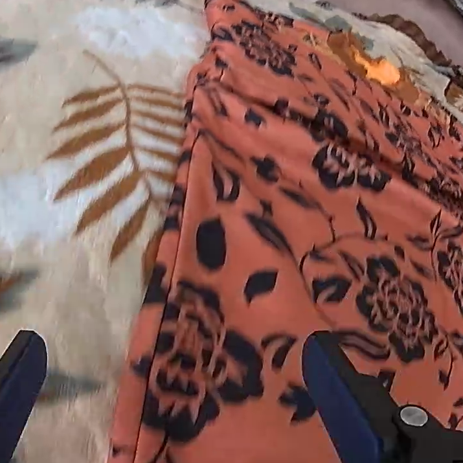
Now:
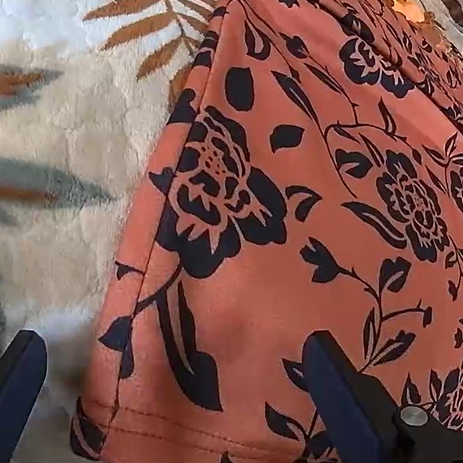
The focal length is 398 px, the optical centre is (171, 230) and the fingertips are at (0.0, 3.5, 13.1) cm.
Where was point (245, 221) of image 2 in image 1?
[222, 386]
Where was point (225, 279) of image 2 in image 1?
[208, 439]
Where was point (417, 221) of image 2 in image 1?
[402, 323]
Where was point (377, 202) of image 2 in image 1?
[357, 322]
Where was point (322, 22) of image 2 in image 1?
[291, 134]
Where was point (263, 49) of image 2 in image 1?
[232, 190]
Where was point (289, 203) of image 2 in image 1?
[265, 354]
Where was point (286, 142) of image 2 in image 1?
[260, 289]
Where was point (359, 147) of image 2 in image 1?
[336, 268]
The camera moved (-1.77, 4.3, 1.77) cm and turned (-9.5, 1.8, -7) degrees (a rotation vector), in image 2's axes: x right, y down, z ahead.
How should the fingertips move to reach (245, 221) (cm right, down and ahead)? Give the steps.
In image 1: (222, 386)
Lens distortion: too large to triangulate
Depth ≈ 14.7 cm
Right of the camera = (x - centre x) · depth / focal length = (245 - 171) · 14.7 / 398 = 2.7 cm
Down from the camera = (y - centre y) · depth / focal length = (221 - 230) · 14.7 / 398 = -0.3 cm
Offset = (right, down, depth) - fingertips = (2.7, -0.3, 14.7) - (0.0, 3.5, 13.1) = (2.7, -3.8, 1.6) cm
Is that point where the fingertips would close? no
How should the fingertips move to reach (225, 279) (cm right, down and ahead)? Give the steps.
In image 1: (208, 439)
Lens distortion: too large to triangulate
Depth ≈ 13.7 cm
Right of the camera = (x - centre x) · depth / focal length = (225 - 171) · 13.7 / 398 = 1.9 cm
Down from the camera = (y - centre y) · depth / focal length = (279 - 230) · 13.7 / 398 = 1.7 cm
Offset = (right, down, depth) - fingertips = (1.9, 1.7, 13.7) - (0.0, 3.5, 13.1) = (1.9, -1.8, 0.6) cm
Is that point where the fingertips would close? maybe
